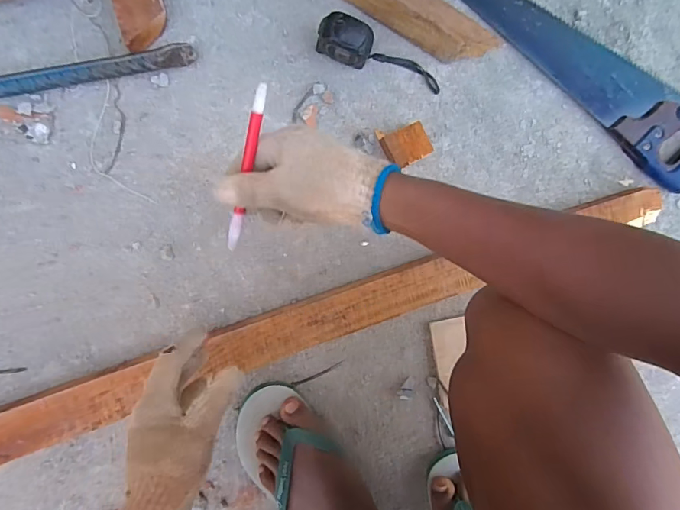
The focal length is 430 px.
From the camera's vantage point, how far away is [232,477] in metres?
0.623

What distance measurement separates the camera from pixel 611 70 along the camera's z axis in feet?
2.026

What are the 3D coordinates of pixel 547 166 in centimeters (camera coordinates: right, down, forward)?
(31.4, -13.4, 61.6)

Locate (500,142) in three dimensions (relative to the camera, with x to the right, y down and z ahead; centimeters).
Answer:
(23.7, -16.6, 60.7)

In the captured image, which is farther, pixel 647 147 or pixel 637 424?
pixel 647 147

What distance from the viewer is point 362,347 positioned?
0.611 metres

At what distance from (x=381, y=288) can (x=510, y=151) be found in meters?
0.278

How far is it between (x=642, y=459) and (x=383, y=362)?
0.340 metres

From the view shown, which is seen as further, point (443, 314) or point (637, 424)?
point (443, 314)

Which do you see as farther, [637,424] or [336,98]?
[336,98]

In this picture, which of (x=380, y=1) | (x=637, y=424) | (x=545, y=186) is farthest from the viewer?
(x=545, y=186)

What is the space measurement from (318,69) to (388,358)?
1.360ft

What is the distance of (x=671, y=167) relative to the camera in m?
0.610

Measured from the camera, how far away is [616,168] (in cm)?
62.0

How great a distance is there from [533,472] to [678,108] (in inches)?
22.95

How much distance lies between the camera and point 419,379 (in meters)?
0.608

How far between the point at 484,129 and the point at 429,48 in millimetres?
137

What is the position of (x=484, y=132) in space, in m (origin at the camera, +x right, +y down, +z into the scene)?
(0.211, -0.178, 0.601)

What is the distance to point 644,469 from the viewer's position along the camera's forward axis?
0.314 metres

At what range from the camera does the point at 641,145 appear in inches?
24.08

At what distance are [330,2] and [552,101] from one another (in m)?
0.346

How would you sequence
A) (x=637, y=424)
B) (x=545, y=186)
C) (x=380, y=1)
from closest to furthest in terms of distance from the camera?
(x=637, y=424)
(x=380, y=1)
(x=545, y=186)

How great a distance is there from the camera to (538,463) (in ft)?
1.120
